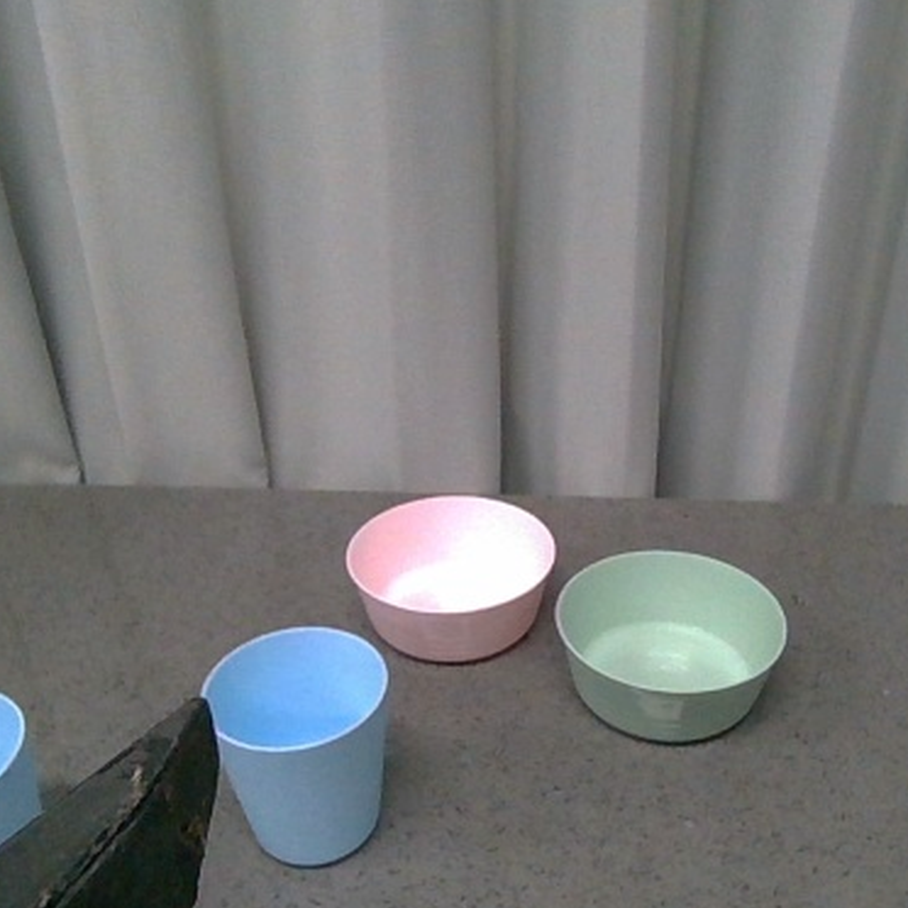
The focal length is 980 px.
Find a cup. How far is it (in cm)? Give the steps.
Position in the image: (296, 696)
Opposite edges: (295, 628), (295, 865)
Apparent size = 865 - 628 = 237 px
Real size ≈ 10.2 cm
Distance from the camera = focal length · real size / apparent size = 980 · 10.2 / 237 = 42.2 cm
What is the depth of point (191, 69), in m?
0.561
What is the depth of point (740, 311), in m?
0.662
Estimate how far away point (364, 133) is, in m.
0.572
